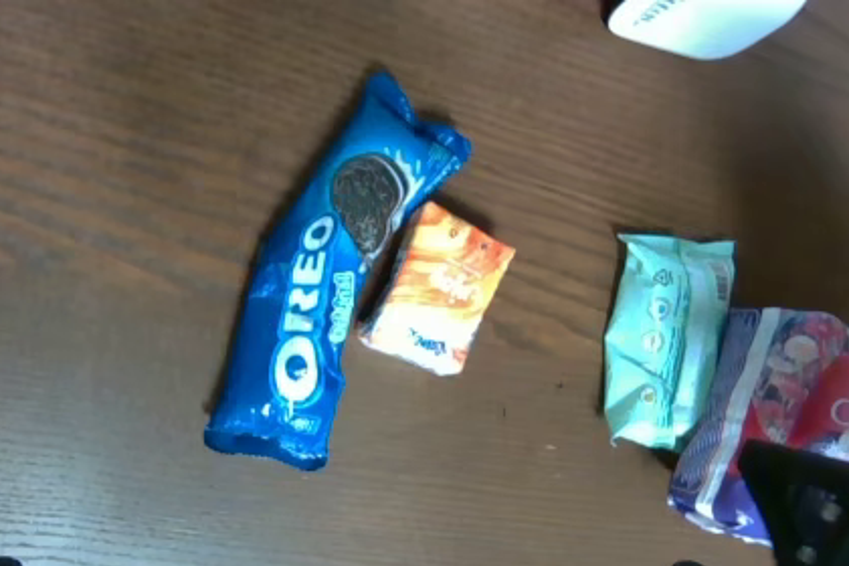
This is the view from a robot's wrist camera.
To make the orange packet located at [451, 261] bump the mint-green packet located at [678, 275] by a sideways shove, should the shove go rightward or leftward, as the camera sees it?
rightward

A point one quarter of the way from the orange packet located at [451, 261] toward the mint-green packet located at [678, 275] lies on which side of the orange packet located at [451, 261], right or left?
right

To drag a selection box from the center of the orange packet located at [451, 261] to the center of the blue Oreo pack located at [395, 158] in top-origin pixel coordinates, would the y displacement be positive or negative?
negative

